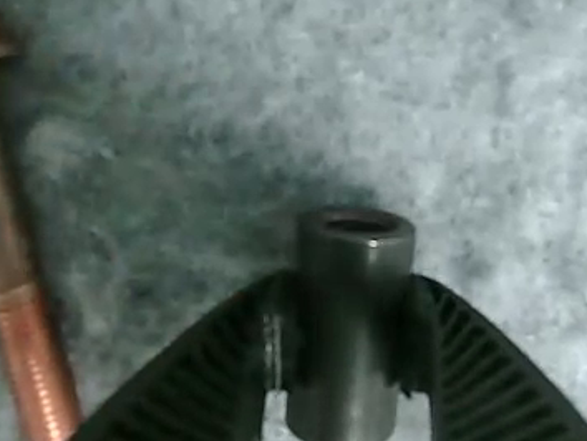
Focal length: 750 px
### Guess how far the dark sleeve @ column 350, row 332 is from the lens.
approx. 110 millimetres

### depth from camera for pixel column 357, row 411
approx. 113 millimetres

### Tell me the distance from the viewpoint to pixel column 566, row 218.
approx. 120 millimetres

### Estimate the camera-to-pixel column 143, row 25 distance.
approx. 123 millimetres

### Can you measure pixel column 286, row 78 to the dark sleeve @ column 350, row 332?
approx. 42 millimetres

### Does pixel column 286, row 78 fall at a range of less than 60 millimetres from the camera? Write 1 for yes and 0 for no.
0

